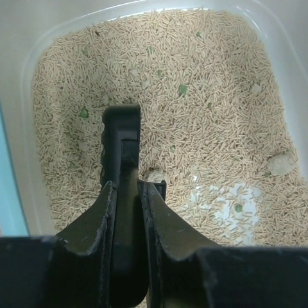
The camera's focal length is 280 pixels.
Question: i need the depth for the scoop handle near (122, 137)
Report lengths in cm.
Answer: I'd estimate 18.8 centimeters.

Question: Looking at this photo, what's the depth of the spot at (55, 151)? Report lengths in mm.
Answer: It's about 278 millimeters away.

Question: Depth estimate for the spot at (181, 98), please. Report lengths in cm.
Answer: Close to 30.4 centimeters.

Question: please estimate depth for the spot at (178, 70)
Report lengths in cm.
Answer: Somewhere near 30.3 centimeters.

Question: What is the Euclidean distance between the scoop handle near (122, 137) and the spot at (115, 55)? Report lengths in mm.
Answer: It comes to 140 millimeters.

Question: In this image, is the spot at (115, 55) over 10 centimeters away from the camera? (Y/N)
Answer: Y.

